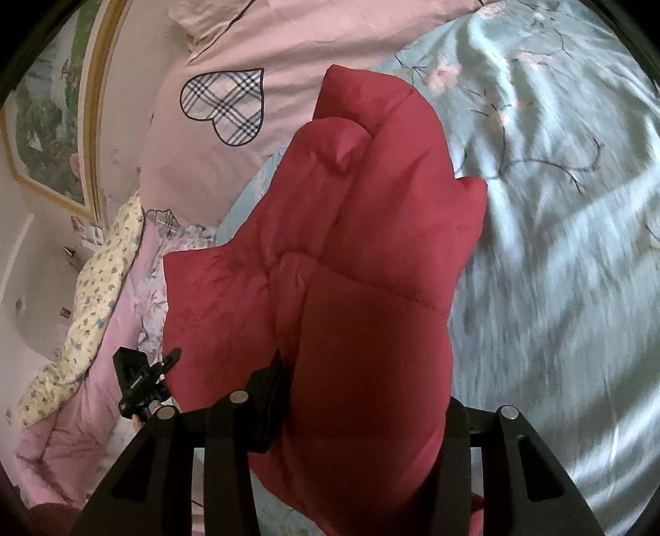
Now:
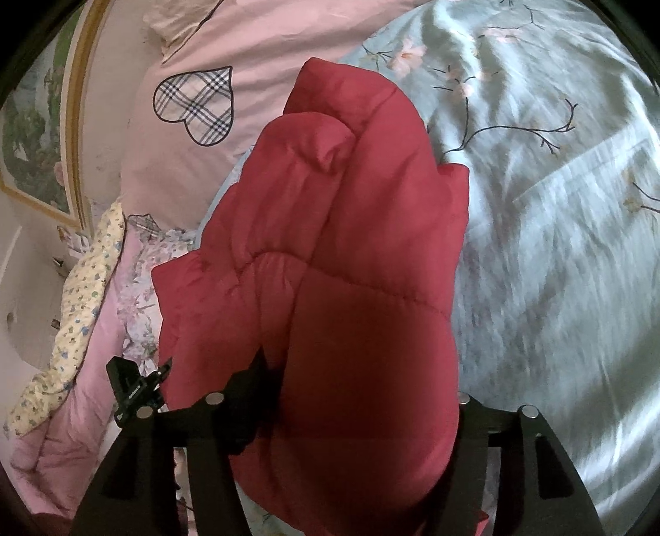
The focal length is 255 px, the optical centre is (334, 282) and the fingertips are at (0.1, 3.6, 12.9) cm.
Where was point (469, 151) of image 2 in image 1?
[505, 181]
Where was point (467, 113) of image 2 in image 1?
[503, 142]
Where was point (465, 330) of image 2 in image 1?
[496, 345]
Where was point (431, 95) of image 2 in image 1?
[467, 118]
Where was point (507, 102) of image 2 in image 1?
[541, 136]
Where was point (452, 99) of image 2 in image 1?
[488, 126]
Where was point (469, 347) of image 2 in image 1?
[499, 360]
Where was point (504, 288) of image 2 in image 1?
[531, 311]
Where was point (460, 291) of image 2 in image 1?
[494, 310]
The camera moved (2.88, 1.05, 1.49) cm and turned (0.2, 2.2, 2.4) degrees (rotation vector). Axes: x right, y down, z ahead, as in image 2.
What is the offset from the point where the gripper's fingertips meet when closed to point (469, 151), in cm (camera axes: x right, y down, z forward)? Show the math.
Same point in image 1: (505, 181)
Lens distortion: large, but it mostly cancels out here
Corrected for the turn = (505, 181) rotated by (-0.2, -2.2, -2.4) degrees = (487, 178)
Parallax in y = 178 - 151 = 27 px
Pixels from centre = 178 - 282 = -104 px
Depth = (focal length * move down - pixels from centre * move ahead) / parallax = (255 * 1.05 - (-104) * 1.49) / 27 = (267.75 - (-154.96)) / 27 = 422.71 / 27 = 15.7 cm
Right of the camera ≈ 10.4 cm
Down from the camera ≈ -10.1 cm
Offset = (right, down, depth) - fingertips = (10.4, -10.1, 15.7) - (0.1, 3.6, 12.9) = (10.3, -13.7, 2.8) cm
Between the fingers? no
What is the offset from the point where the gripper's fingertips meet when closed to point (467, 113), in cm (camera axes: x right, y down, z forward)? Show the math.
Same point in image 1: (503, 142)
Lens distortion: too large to triangulate
Depth by eye ≈ 15.7 cm
Right of the camera ≈ 11.1 cm
Down from the camera ≈ -14.2 cm
Offset = (right, down, depth) - fingertips = (11.1, -14.2, 15.7) - (0.1, 3.6, 12.9) = (11.0, -17.8, 2.8) cm
Between the fingers? no
